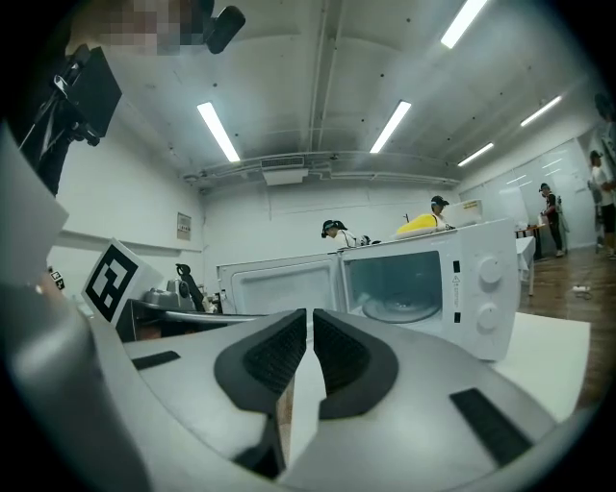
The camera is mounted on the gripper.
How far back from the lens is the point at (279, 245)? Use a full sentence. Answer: The camera's distance to the point at (279, 245) comes out to 308 cm.
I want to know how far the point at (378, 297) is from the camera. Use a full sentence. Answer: The camera depth at the point at (378, 297) is 52 cm.
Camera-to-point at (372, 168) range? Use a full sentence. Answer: The camera sees the point at (372, 168) at a depth of 306 cm.
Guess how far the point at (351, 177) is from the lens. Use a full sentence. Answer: Seen from the camera, the point at (351, 177) lies at a depth of 311 cm.
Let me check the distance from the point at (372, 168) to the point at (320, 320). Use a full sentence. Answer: distance from the point at (372, 168) to the point at (320, 320) is roughly 375 cm
